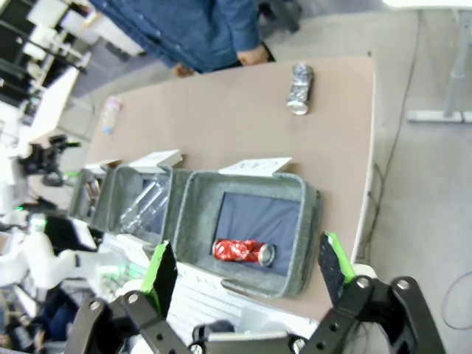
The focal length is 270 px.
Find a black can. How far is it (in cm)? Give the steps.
Location: (302, 88)
Endpoints: (291, 87), (310, 90)
Span in the image = √((310 − 291)² + (90 − 87)²) = 19 px
Actual span ≈ 4.3 cm
Distance = focal length × actual span / span in the image = 270 × 4.3 / 19 = 61.1 cm
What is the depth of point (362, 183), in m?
0.497
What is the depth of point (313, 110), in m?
0.596
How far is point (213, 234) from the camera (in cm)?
64.6
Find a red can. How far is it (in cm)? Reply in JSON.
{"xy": [243, 251], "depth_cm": 54.9}
